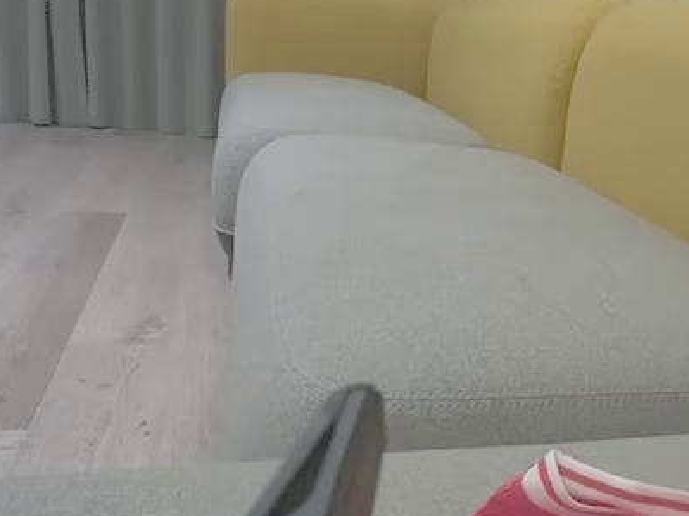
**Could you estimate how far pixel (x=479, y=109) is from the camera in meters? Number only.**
2.13

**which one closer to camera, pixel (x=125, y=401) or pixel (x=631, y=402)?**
pixel (x=631, y=402)

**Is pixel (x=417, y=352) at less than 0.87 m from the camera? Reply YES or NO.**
YES

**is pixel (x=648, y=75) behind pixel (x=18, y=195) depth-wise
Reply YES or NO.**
NO

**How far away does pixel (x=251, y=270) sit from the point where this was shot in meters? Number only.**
0.96

